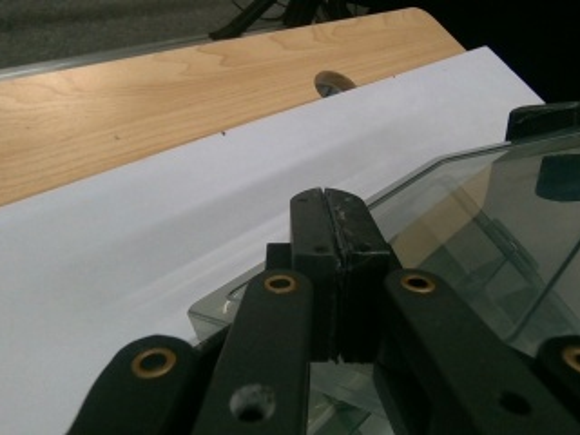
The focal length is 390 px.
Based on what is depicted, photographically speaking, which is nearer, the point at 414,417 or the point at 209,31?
the point at 414,417

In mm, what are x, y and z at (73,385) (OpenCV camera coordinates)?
(-94, 73, 168)

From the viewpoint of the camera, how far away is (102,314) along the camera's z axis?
7.31 inches

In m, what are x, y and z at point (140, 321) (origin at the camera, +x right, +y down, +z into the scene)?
(-0.073, 0.051, 0.190)

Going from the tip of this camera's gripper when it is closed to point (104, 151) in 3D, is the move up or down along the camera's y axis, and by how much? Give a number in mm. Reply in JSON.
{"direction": "up", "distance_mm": 45}

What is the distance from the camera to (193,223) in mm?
227

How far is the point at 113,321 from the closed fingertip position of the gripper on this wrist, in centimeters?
12.8

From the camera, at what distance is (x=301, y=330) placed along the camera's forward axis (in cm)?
6.3

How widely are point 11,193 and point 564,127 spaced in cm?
32.6

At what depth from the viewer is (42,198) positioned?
202 mm

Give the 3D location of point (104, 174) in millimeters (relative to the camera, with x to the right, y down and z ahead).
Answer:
(-106, -24, 221)

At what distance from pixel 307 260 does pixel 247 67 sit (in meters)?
0.296

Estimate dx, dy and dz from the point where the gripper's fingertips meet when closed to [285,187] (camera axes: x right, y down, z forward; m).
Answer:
(-0.011, -0.022, 0.153)

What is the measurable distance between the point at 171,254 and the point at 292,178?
10.0 cm

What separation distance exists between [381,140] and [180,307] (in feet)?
0.697

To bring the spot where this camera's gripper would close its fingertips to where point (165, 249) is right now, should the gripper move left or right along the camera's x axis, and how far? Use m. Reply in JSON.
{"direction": "left", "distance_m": 0.076}

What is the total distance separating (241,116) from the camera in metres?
0.313

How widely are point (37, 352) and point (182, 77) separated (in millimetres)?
222

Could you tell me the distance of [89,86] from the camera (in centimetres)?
27.3

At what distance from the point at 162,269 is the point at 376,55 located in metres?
0.342

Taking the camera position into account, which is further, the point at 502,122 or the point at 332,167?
the point at 502,122

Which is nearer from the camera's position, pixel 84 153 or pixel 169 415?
pixel 169 415

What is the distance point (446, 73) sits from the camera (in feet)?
1.372

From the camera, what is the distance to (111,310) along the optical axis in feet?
0.617

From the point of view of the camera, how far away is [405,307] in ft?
0.225

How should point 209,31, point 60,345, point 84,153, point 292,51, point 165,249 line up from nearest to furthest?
point 60,345, point 165,249, point 84,153, point 292,51, point 209,31

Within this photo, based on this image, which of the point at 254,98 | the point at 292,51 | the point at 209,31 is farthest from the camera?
the point at 209,31
